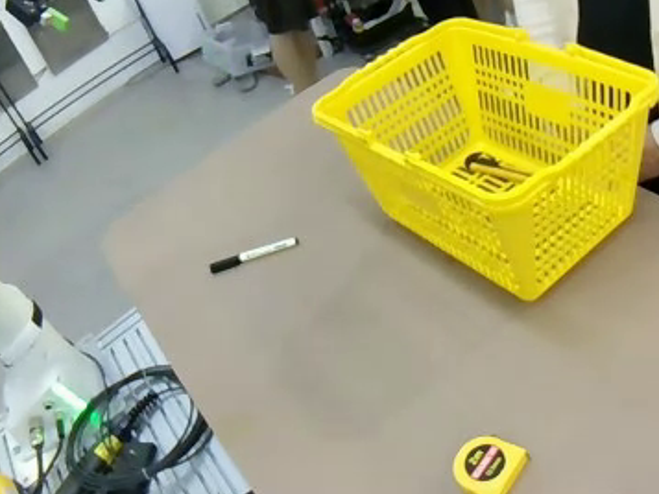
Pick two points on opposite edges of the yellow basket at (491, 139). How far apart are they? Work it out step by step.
True span ≈ 27.4 cm
Edges: (425, 237), (542, 47)
Apparent span = sqrt((542 - 425)^2 + (237 - 47)^2) = 223 px
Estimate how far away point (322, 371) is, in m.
0.764
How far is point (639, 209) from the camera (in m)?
0.785
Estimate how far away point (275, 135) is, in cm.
116.0
